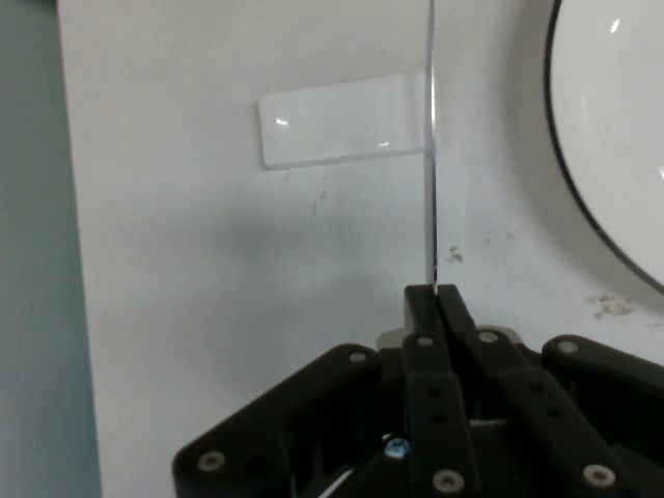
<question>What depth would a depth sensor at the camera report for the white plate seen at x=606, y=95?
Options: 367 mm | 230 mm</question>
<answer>230 mm</answer>
